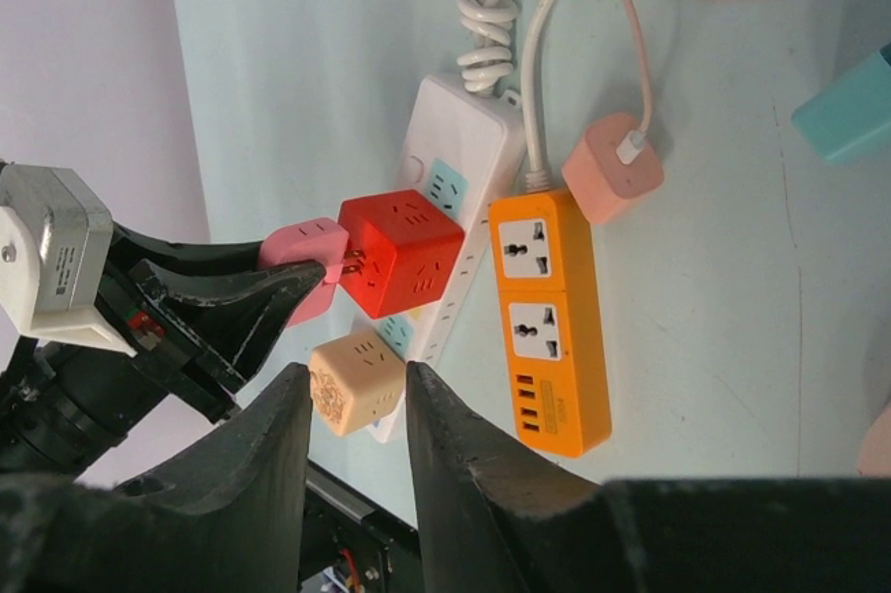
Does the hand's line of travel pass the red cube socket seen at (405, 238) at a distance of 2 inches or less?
no

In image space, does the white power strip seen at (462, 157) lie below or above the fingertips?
above

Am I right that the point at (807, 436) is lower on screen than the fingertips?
yes

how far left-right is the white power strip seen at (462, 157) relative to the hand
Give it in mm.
right 64 millimetres

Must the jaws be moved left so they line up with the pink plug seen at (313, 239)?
yes

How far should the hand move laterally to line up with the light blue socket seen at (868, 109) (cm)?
right 17.6 centimetres

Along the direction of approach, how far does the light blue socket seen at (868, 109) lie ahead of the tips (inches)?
3.9 inches

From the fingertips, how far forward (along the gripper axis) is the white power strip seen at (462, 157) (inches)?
8.7 inches

